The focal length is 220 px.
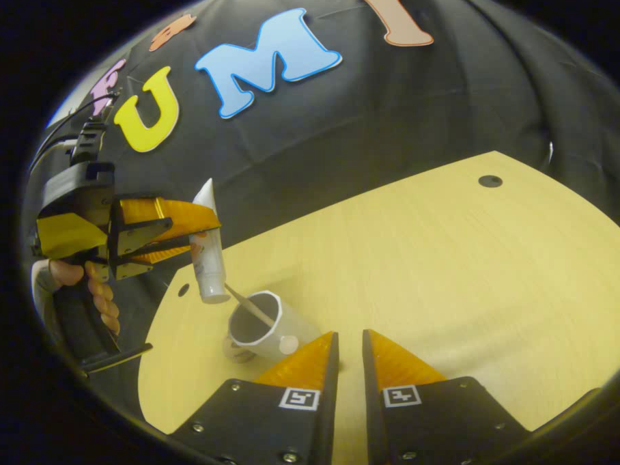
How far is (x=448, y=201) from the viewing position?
1.165 feet

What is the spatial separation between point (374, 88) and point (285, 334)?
1.888ft

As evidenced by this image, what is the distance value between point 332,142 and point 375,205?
21.4cm

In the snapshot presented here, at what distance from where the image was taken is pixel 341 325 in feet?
0.889

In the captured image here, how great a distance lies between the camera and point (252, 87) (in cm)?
44.2

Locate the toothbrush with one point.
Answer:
[258,313]

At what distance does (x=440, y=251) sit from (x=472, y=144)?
0.436 metres

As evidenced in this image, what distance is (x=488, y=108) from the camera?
35.6 centimetres

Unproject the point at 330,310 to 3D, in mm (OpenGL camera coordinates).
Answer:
(26, -129, -301)

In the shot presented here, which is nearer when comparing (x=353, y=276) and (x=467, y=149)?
(x=353, y=276)

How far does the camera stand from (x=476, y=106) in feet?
1.197

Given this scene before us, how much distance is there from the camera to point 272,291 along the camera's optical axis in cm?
40.0

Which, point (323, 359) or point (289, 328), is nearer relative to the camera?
point (323, 359)

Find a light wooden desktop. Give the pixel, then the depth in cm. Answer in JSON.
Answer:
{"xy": [456, 272], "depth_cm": 23.9}

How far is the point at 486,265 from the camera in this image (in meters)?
0.217

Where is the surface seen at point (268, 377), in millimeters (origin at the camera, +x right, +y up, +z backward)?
(-25, -80, -85)

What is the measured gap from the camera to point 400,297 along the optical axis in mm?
259

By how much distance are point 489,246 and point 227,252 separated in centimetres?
65.1

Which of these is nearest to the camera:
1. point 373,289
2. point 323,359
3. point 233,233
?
point 323,359
